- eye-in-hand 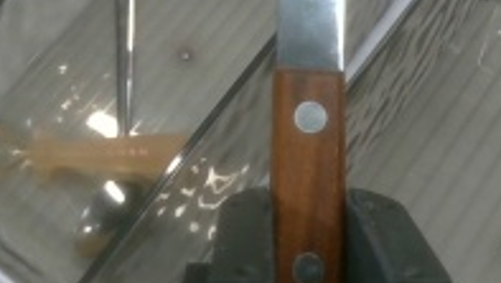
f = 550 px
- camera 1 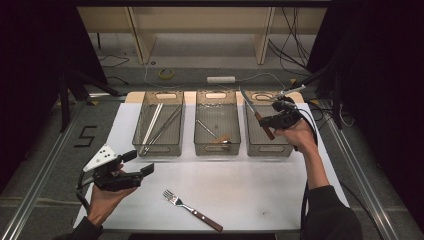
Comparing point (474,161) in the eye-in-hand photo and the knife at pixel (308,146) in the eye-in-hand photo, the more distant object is point (474,161) in the eye-in-hand photo.
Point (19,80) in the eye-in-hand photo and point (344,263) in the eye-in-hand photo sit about 0.268 metres from each other.
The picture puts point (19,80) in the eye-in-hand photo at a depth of 0.307 metres.
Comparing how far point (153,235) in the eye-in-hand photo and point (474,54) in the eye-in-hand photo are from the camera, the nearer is point (153,235) in the eye-in-hand photo.
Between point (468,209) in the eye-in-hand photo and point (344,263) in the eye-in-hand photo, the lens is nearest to point (344,263) in the eye-in-hand photo.
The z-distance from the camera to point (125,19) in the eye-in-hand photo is 0.317 metres.
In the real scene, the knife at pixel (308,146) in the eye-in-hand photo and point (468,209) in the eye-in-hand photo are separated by 0.178 metres, point to point.
